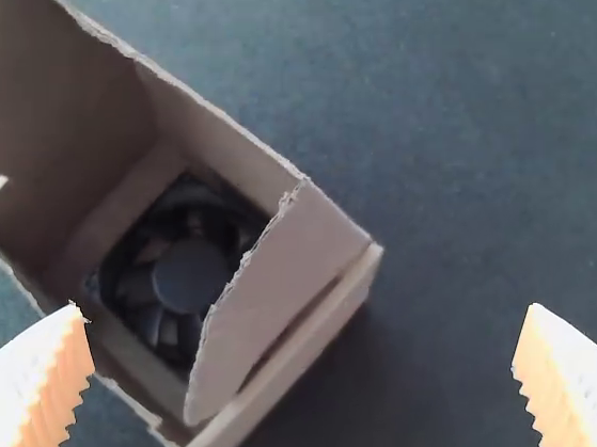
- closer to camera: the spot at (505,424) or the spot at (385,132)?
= spot at (505,424)
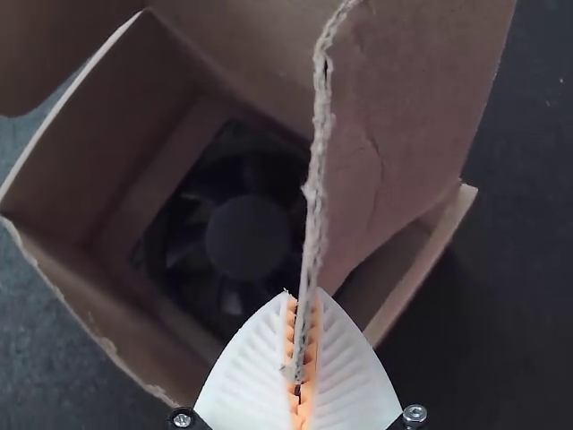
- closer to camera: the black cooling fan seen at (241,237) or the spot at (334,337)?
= spot at (334,337)
